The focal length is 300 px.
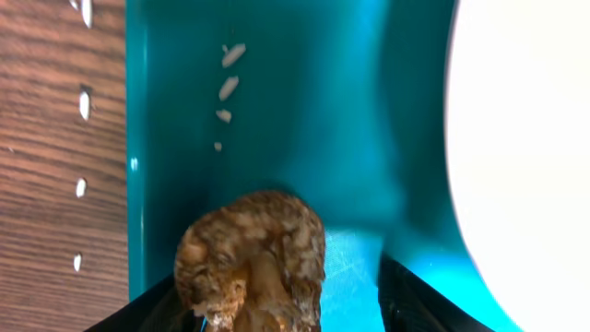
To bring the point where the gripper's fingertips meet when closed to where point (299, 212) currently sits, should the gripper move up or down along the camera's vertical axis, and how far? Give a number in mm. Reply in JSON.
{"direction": "up", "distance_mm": 22}

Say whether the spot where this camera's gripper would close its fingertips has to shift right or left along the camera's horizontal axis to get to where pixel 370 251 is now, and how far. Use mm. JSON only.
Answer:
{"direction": "right", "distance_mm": 24}

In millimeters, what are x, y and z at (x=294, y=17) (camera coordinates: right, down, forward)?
(0, -35, 70)

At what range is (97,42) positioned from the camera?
0.075 metres

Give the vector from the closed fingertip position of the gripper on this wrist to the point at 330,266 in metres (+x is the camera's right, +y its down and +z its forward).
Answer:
(0.012, -0.001, 0.002)

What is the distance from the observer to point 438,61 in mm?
73

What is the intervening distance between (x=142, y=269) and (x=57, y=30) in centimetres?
7.4

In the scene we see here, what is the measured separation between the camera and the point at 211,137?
0.267 ft

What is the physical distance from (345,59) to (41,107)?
8.3 centimetres

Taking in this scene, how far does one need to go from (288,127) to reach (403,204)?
0.133 feet

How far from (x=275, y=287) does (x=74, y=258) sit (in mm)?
78

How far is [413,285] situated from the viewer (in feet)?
0.244

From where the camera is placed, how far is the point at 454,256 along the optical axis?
0.311ft

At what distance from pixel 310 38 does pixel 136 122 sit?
5.2 centimetres

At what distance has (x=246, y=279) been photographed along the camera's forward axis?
71 mm

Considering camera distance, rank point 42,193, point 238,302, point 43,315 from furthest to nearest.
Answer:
point 43,315
point 42,193
point 238,302

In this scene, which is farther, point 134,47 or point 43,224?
point 43,224

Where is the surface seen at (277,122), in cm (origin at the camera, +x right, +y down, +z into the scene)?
(-0.5, -1.2, 7.9)

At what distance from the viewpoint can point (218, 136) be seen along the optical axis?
8.1cm

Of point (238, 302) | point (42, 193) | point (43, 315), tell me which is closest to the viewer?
point (238, 302)

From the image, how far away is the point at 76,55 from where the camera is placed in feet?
0.251

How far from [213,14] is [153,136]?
1.42 inches

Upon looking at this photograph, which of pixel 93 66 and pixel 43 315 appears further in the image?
pixel 43 315

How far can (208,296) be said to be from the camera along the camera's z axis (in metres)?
0.069

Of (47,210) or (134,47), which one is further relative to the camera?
(47,210)

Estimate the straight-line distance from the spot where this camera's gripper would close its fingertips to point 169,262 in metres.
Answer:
0.041

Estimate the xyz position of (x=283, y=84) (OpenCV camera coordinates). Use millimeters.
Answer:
(-3, -21, 76)
